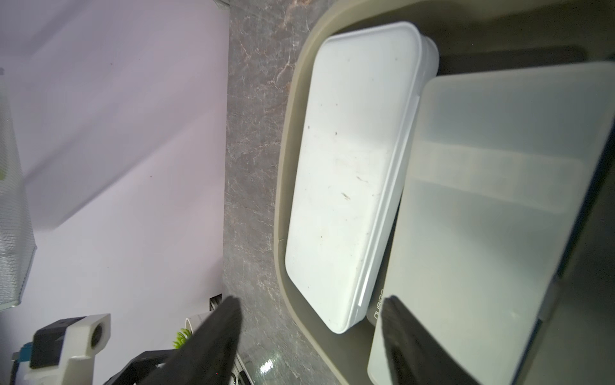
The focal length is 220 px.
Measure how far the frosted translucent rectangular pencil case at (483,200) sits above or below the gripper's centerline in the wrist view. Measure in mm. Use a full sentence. According to the wrist camera, the frosted translucent rectangular pencil case at (483,200) sits relative to the claw's center line at 36 mm up.
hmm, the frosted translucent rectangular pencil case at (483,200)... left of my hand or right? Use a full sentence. Relative to the gripper, the frosted translucent rectangular pencil case at (483,200) is on the right.
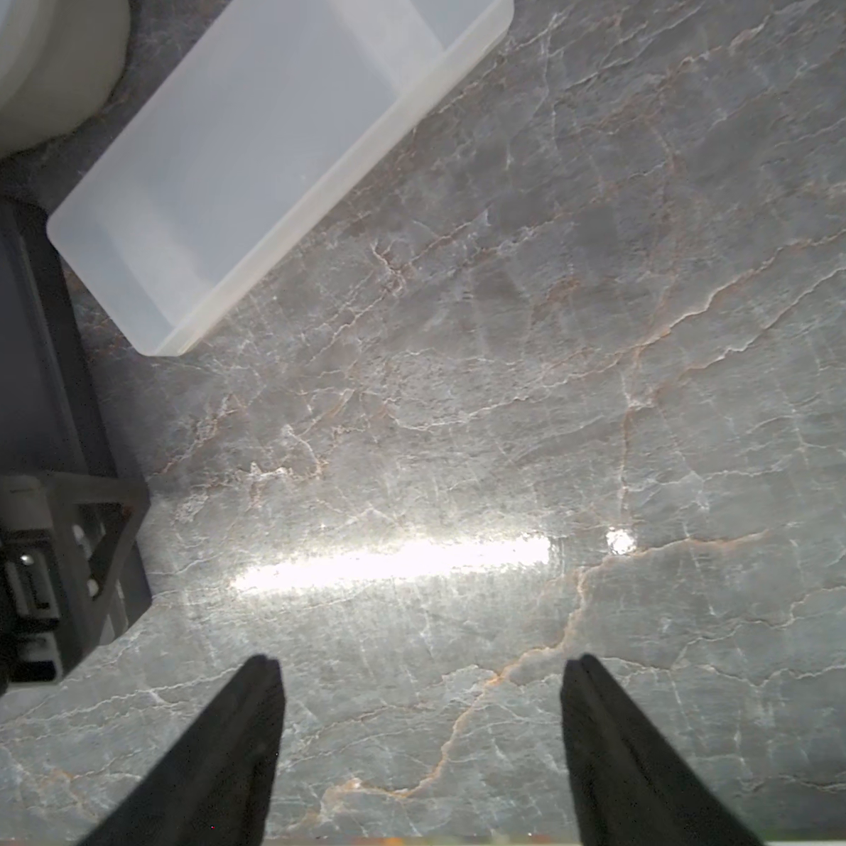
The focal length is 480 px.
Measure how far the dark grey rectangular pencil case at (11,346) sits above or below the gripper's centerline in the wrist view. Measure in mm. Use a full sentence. According to the wrist camera, the dark grey rectangular pencil case at (11,346) sits relative to the claw's center line at 22 mm up.
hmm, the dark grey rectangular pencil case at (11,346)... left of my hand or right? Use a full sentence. Relative to the gripper, the dark grey rectangular pencil case at (11,346) is on the left.
